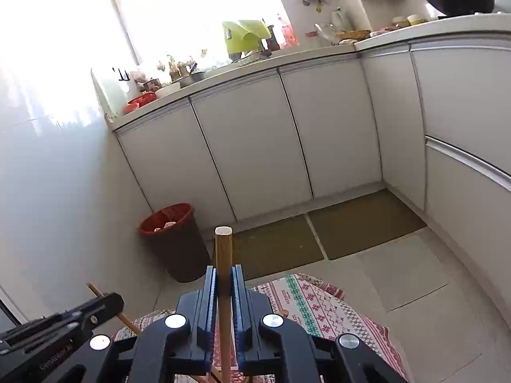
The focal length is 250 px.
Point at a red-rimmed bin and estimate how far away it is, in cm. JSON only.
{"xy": [179, 246], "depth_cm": 99.9}
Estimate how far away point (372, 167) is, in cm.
104.9
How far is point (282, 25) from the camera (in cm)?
120.3
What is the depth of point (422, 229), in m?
0.78
